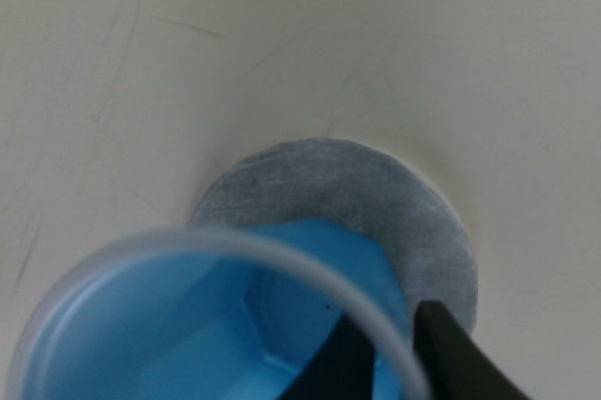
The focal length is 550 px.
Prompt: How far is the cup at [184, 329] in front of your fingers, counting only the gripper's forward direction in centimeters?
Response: 3.0cm

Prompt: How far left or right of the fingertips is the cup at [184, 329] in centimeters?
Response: left by 5.6cm

